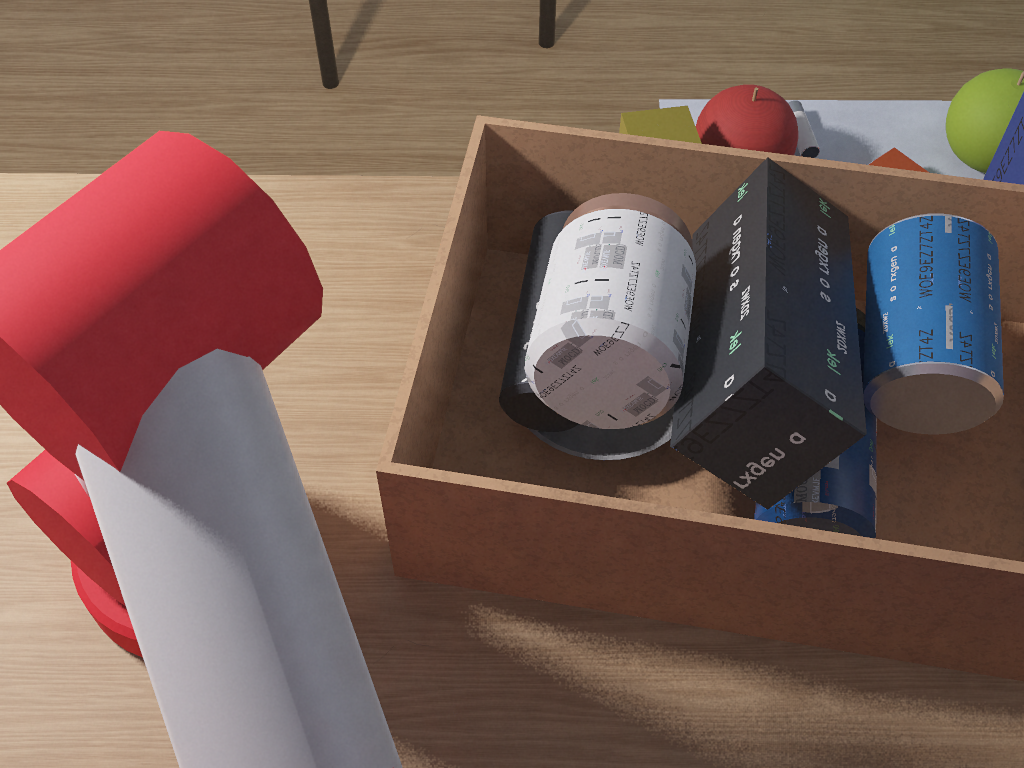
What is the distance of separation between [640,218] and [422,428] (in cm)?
16.9

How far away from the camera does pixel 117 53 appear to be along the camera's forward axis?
2.038 m

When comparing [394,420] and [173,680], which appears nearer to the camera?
[173,680]

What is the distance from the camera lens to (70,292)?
0.390 metres

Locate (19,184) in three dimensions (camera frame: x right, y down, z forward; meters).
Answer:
(-0.360, -0.146, 0.867)

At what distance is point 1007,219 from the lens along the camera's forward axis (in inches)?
28.33

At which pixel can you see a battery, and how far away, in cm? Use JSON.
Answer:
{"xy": [805, 132], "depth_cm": 87.9}

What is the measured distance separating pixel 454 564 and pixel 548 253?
19.8 cm

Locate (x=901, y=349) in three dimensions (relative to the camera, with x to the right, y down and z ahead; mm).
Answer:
(212, -19, 645)

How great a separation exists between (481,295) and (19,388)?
1.391ft

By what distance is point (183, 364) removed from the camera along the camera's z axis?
407 millimetres

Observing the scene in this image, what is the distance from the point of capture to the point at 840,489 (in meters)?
0.644

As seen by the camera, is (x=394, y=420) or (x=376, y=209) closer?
(x=394, y=420)

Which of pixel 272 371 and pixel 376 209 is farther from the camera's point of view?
pixel 376 209

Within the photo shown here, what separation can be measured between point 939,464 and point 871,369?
10.9cm

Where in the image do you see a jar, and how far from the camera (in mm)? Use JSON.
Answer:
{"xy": [614, 314], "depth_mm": 589}

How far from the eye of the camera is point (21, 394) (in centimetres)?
41.8

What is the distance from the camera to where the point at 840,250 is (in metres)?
0.691

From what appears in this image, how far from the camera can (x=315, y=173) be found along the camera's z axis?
187.6 centimetres
